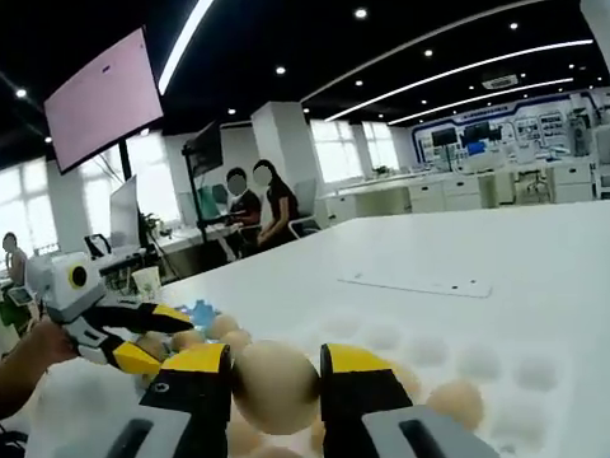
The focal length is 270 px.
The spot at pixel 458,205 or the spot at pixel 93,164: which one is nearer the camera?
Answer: the spot at pixel 458,205
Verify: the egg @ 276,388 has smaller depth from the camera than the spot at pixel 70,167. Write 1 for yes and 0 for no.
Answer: 1
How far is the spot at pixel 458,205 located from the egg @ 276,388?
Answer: approximately 2.68 m
